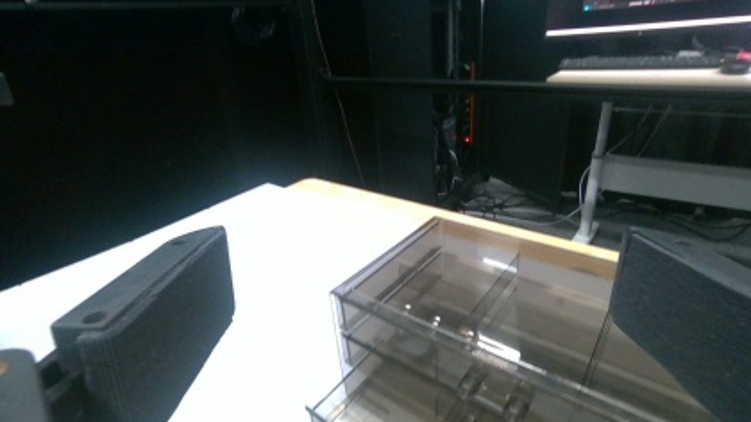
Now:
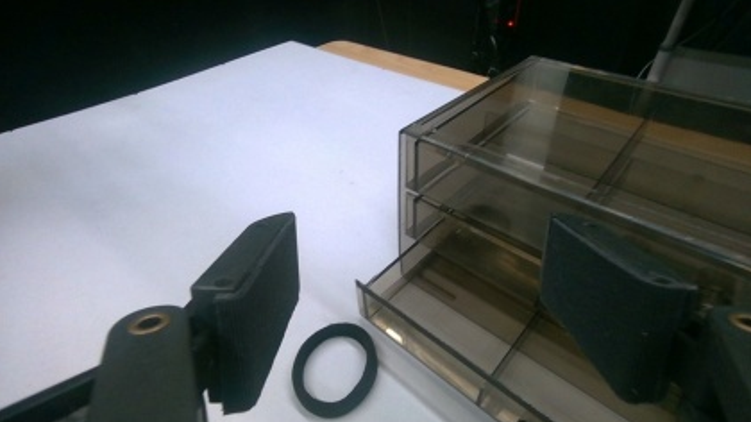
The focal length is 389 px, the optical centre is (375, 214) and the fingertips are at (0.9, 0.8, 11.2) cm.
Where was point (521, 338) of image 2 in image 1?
out of view
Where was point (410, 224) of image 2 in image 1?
[346, 355]
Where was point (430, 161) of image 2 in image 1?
[352, 312]
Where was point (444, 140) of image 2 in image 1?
[359, 297]
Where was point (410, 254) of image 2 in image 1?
[351, 378]
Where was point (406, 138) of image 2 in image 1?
[334, 297]
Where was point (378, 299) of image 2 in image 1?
[323, 421]
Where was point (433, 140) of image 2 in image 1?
[351, 298]
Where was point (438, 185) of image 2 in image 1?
[361, 328]
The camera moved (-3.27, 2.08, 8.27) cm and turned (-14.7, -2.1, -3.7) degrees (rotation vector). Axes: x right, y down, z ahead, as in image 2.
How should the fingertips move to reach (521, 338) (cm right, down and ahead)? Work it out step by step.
Same point in image 1: out of view, so can't triangulate
Estimated depth ≈ 20.7 cm
Right of the camera = (x - centre x) × depth / focal length = (521 - 375) × 20.7 / 389 = 7.8 cm
Down from the camera = (y - centre y) × depth / focal length = (338 - 214) × 20.7 / 389 = 6.6 cm
Offset = (right, down, depth) - fingertips = (7.8, 6.6, 20.7) - (0.9, 0.8, 11.2) = (6.9, 5.8, 9.5) cm
Would the fingertips close on that exact spot? no
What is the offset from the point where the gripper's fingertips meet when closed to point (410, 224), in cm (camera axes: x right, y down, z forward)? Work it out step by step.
Same point in image 1: (346, 355)
Lens distortion: small
With the camera's turn undone = (346, 355) rotated by (14.7, 2.1, 3.7) degrees = (356, 248)
Shift in x = 356 - 410 = -54 px
Pixels from centre = 356 - 375 = -19 px
Depth = (focal length × move right - pixels from centre × move ahead) / shift = (389 × (-3.27) - (-19) × 8.27) / (-54) = (-1272.03 - (-157.13)) / (-54) = -1114.9 / (-54) = 20.6 cm
Right of the camera = (x - centre x) × depth / focal length = (410 - 375) × 20.6 / 389 = 1.9 cm
Down from the camera = (y - centre y) × depth / focal length = (224 - 214) × 20.6 / 389 = 0.5 cm
Offset = (right, down, depth) - fingertips = (1.9, 0.5, 20.6) - (0.9, 0.8, 11.2) = (1.0, -0.3, 9.4) cm
Would the fingertips close on that exact spot? no
